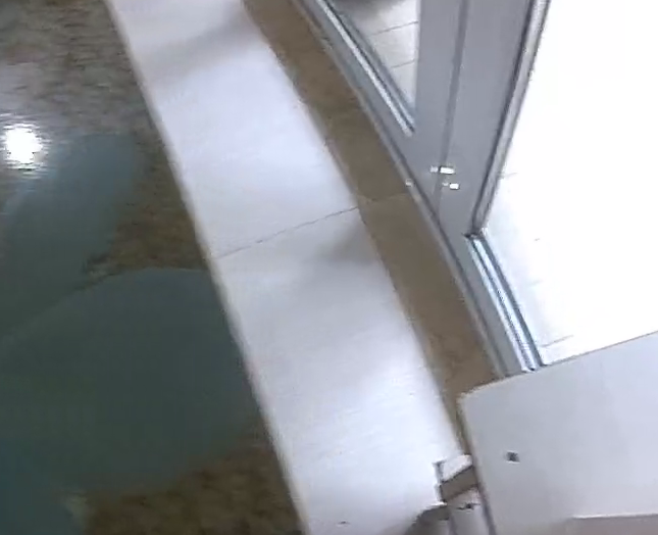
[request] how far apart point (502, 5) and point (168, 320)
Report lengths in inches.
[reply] 19.2 inches
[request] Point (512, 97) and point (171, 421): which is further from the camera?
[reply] point (512, 97)
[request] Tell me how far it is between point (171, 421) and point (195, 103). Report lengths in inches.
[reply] 41.0 inches
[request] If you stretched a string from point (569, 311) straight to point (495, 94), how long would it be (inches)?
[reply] 15.0 inches
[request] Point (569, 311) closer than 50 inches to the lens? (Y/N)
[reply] Y
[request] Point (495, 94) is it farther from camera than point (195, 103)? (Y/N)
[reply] N
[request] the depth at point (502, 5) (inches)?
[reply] 21.2 inches
